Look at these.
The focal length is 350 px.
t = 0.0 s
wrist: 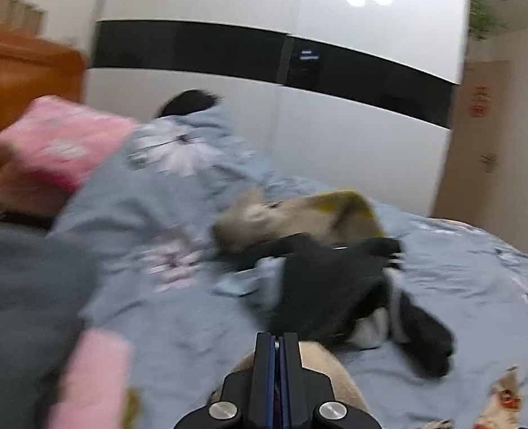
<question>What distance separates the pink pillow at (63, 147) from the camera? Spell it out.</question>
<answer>fifty-six centimetres</answer>
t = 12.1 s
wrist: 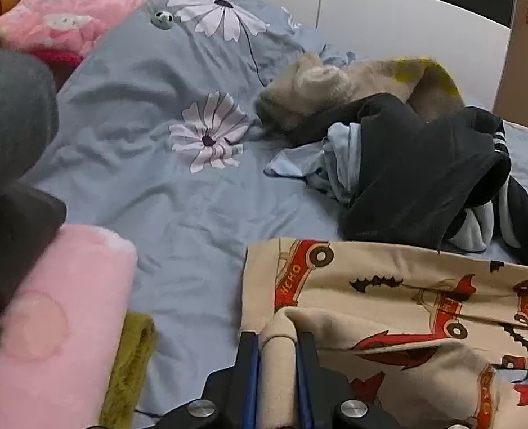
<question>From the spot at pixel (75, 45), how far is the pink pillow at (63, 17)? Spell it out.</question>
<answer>seven centimetres</answer>
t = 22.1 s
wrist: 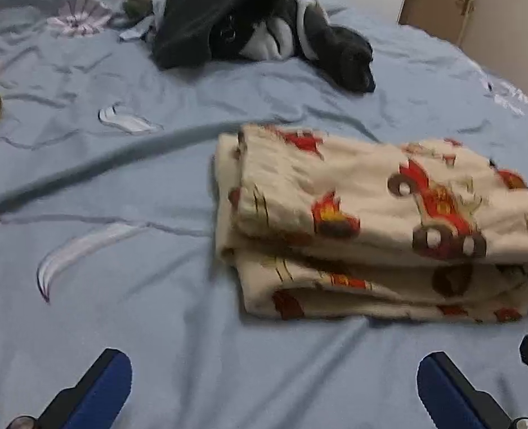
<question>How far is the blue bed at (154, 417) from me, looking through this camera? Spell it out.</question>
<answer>eleven centimetres</answer>
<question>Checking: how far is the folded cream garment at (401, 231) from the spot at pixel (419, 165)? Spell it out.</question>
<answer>nine centimetres</answer>
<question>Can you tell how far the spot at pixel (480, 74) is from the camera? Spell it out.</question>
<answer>sixty-seven centimetres</answer>
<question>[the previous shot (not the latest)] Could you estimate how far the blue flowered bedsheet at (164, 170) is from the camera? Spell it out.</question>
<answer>thirty-nine centimetres</answer>
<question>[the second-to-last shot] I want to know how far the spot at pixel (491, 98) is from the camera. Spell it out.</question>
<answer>one hundred fifty-one centimetres</answer>
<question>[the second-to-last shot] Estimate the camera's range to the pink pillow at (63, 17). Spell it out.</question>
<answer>thirty-nine centimetres</answer>
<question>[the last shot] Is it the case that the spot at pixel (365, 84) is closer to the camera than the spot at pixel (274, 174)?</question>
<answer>no</answer>
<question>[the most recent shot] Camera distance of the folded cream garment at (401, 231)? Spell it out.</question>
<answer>fifteen centimetres</answer>
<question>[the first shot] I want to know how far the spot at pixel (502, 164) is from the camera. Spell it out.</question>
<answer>two hundred fifty-four centimetres</answer>
